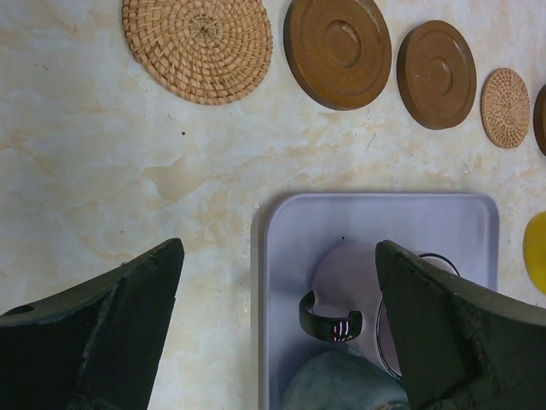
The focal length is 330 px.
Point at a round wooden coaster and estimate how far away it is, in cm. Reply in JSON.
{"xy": [336, 40], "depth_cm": 28.2}
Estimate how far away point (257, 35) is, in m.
0.253
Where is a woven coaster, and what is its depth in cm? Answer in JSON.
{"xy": [206, 49], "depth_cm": 23.5}
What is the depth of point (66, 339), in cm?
7.1
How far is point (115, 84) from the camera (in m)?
0.213
